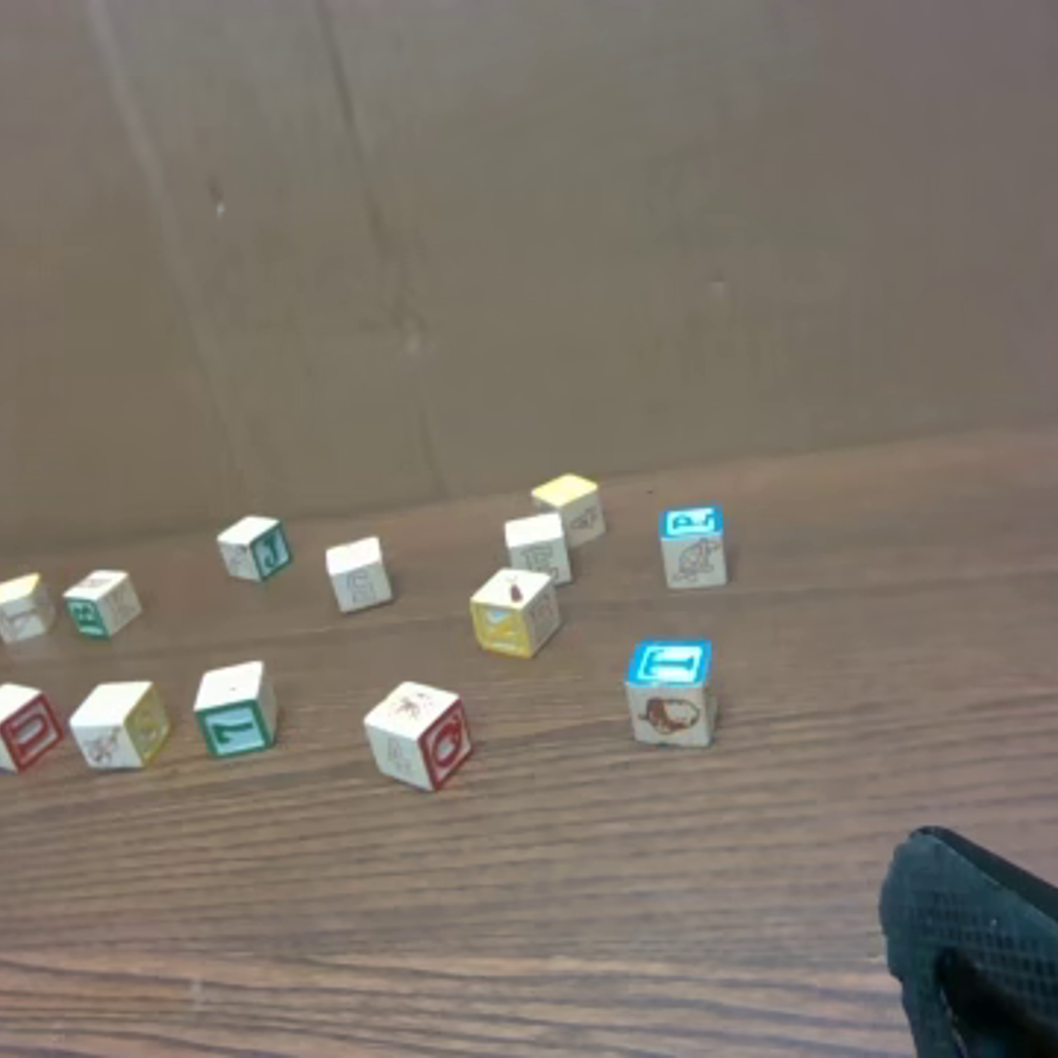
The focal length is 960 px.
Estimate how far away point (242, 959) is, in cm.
33.7
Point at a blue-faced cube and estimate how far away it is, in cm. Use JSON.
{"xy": [665, 680], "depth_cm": 37.3}
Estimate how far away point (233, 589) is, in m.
0.614
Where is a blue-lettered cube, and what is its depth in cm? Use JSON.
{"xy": [236, 706], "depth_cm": 43.5}
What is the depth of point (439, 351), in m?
0.618
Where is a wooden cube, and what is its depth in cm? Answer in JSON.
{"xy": [418, 721], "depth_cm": 38.9}
